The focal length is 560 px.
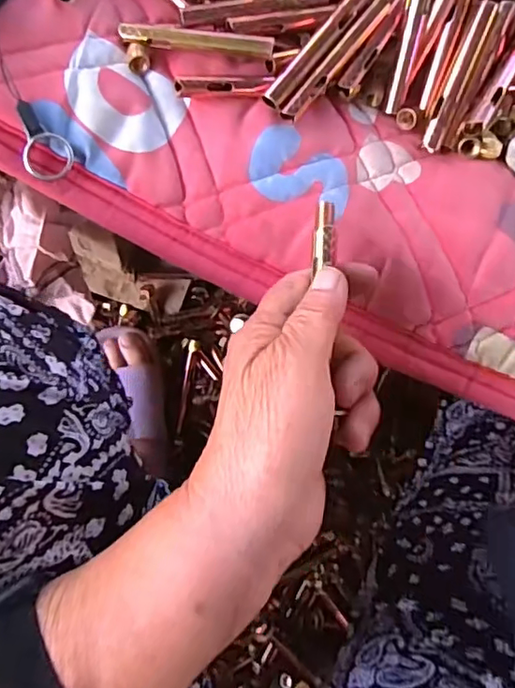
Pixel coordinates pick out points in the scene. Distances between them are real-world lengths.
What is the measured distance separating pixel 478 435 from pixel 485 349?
0.976 feet

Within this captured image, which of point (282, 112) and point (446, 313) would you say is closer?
point (282, 112)

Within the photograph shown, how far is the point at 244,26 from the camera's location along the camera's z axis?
277mm

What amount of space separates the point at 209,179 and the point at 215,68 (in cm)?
6.4

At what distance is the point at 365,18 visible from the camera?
0.909 feet

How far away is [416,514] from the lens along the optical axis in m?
0.550

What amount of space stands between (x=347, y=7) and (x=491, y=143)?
0.362ft

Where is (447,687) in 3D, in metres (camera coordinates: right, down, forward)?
(0.118, 0.213, 0.425)

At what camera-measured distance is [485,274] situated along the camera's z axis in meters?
0.306

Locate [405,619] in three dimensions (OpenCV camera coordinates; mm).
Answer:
(105, 192, 468)

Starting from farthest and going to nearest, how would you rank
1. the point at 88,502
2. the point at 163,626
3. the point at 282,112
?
the point at 282,112
the point at 88,502
the point at 163,626

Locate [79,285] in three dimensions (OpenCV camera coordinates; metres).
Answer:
(-0.137, -0.046, 0.416)

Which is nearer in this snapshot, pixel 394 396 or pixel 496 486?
pixel 496 486

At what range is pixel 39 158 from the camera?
0.267m

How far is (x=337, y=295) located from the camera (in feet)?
0.810

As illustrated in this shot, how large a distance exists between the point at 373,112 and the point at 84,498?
252mm

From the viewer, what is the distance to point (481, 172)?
313 millimetres

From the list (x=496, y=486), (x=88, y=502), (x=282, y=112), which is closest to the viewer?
(x=88, y=502)

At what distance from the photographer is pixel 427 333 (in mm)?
314

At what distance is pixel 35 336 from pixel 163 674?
137 mm

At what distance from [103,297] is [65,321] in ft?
1.185

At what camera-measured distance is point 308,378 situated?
0.732ft

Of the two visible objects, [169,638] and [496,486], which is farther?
[496,486]
